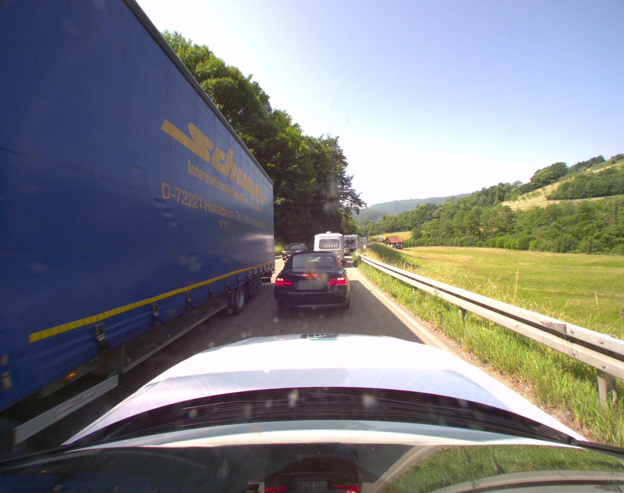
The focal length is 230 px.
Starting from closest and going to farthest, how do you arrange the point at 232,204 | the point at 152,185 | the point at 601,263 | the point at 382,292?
the point at 152,185 < the point at 232,204 < the point at 382,292 < the point at 601,263

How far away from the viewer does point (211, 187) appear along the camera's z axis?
3953mm

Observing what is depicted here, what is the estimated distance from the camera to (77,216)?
1.78 meters

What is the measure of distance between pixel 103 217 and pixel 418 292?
5773 millimetres

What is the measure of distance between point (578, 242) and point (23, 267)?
347 ft

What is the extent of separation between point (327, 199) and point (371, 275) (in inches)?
1558

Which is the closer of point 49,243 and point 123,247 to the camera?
point 49,243

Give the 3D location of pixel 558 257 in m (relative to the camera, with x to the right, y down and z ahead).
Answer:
(60.57, 3.09, 58.46)

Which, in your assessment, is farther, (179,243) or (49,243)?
(179,243)

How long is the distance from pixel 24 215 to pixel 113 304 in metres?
0.94

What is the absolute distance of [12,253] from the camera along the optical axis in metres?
1.84

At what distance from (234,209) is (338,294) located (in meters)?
2.81

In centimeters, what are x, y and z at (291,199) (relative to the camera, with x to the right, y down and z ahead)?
(-341, -608, 3186)

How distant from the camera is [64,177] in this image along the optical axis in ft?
6.08

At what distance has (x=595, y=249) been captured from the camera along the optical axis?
65.1m

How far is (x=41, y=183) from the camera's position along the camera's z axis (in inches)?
72.4

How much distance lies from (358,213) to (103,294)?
70.0 metres

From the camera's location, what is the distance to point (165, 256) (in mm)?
2726

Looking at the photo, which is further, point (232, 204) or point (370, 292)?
point (370, 292)

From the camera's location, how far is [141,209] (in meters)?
2.41

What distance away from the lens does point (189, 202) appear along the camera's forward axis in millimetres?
3272

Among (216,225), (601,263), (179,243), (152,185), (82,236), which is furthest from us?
(601,263)

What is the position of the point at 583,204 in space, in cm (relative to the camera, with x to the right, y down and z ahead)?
(8539, -1291, 7458)
